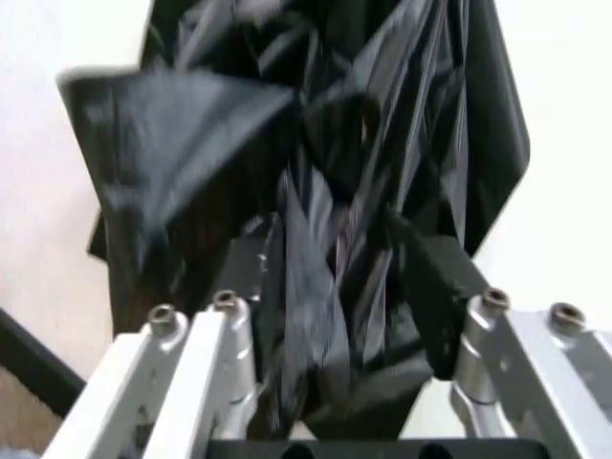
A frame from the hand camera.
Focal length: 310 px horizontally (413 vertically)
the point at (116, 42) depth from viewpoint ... 308 mm
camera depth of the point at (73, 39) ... 315 mm
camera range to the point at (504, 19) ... 247 mm
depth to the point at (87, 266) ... 356 mm
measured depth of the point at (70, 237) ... 353 mm
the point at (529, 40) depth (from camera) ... 248 mm
